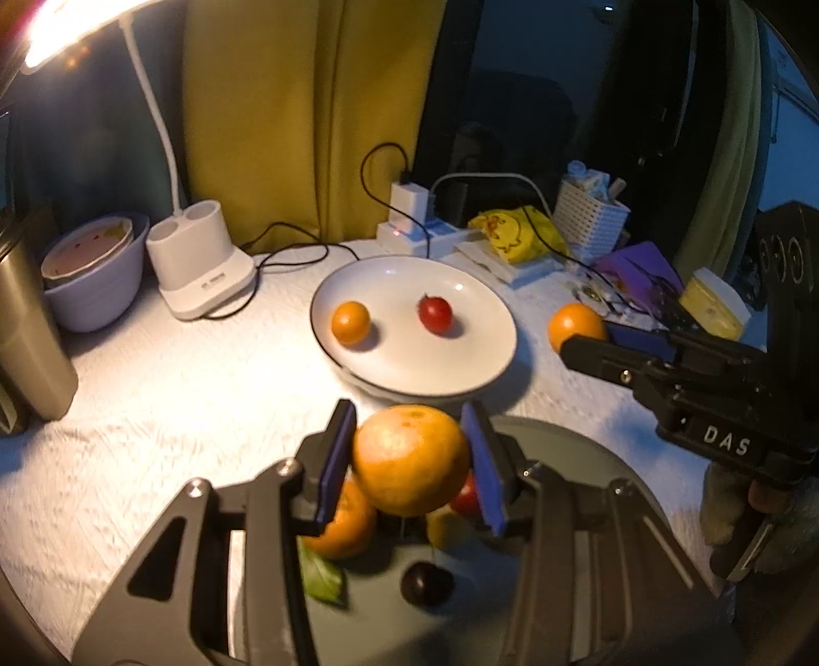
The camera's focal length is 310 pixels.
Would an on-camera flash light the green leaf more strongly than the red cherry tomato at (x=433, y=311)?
yes
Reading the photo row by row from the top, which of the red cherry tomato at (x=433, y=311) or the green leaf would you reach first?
the red cherry tomato
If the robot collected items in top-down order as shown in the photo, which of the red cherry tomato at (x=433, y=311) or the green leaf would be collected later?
the green leaf
